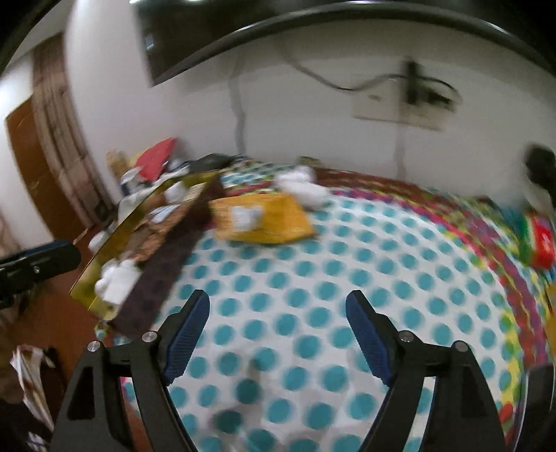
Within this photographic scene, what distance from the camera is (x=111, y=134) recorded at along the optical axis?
0.988 meters

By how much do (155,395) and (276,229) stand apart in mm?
240

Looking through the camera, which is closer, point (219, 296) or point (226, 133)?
point (219, 296)

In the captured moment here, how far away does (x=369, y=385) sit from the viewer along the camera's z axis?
0.133 metres

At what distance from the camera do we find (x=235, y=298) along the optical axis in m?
0.232

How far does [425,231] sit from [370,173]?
19.3 cm

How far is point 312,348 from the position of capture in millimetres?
173

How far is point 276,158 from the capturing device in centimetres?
50.8

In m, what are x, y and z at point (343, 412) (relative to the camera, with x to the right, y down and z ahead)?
(0.053, 0.140, 0.121)

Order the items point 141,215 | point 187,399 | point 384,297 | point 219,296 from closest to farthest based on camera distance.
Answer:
1. point 187,399
2. point 384,297
3. point 219,296
4. point 141,215

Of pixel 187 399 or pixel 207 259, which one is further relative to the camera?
pixel 207 259

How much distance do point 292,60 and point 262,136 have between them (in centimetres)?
20.8

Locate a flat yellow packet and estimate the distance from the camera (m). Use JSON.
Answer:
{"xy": [264, 219], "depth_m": 0.268}

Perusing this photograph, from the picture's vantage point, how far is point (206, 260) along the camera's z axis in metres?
0.289

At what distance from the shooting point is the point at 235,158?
560 millimetres

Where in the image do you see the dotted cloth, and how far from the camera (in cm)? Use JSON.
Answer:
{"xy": [313, 278], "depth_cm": 23.5}

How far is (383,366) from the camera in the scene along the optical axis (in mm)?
62

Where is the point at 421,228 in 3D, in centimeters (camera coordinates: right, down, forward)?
(20.7, -1.1, 25.8)

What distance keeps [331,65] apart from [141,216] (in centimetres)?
46.7
